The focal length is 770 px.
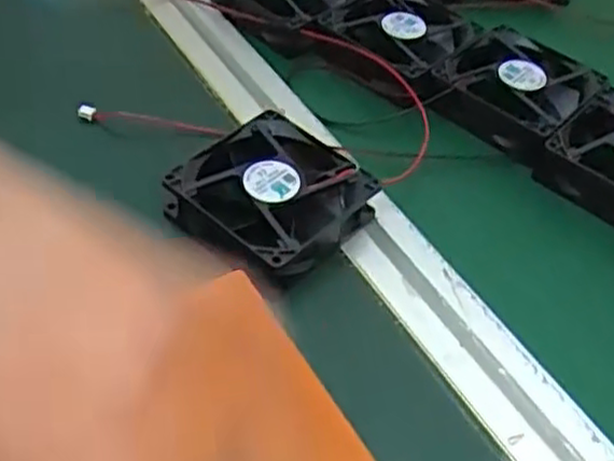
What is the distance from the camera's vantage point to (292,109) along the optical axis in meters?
0.47

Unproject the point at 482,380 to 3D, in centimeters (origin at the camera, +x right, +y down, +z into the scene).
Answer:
(7.7, 6.6, 34.7)

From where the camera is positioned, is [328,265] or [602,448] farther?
[328,265]

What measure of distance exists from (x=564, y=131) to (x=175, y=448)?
32.4 cm

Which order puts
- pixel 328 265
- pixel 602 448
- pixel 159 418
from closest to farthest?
pixel 159 418, pixel 602 448, pixel 328 265

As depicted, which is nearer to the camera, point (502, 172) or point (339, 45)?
point (502, 172)

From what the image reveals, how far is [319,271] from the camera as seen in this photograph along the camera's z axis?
0.37 meters

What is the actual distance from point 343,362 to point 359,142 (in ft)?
0.50

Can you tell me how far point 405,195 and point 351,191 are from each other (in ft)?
0.15

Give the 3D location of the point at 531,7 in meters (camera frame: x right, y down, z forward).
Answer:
(0.158, -0.158, 0.542)

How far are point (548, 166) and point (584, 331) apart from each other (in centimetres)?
9.0

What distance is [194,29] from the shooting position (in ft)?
1.63

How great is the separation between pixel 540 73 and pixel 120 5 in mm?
284

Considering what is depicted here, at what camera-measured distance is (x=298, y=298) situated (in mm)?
359

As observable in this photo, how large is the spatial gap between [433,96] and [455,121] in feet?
0.07

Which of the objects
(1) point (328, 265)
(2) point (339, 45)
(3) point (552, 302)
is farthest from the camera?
(2) point (339, 45)

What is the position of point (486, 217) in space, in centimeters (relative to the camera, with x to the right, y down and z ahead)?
(9.9, -0.8, 43.0)

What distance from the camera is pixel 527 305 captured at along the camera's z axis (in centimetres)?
42.0

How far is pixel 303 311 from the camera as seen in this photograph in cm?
35.8

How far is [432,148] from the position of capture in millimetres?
429

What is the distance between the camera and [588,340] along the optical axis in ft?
1.36

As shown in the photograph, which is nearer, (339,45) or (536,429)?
(536,429)

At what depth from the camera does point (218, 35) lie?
20.17 inches
